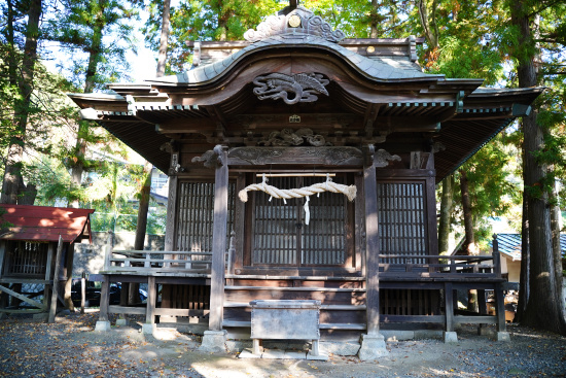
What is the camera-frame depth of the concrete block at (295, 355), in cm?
729.3
